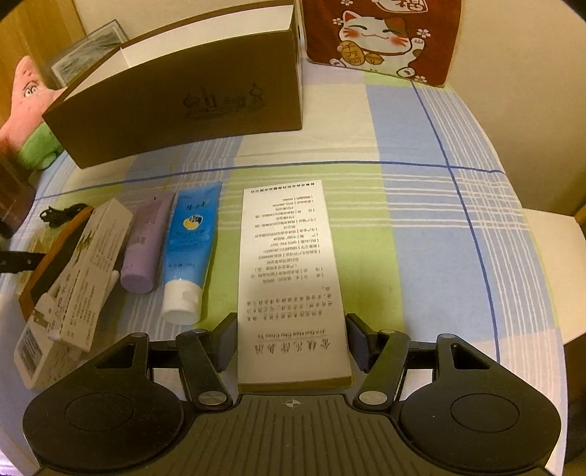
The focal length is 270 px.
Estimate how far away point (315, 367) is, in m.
0.12
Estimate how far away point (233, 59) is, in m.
0.20
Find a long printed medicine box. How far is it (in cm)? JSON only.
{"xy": [289, 278], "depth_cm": 14.2}
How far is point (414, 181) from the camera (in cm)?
23.2
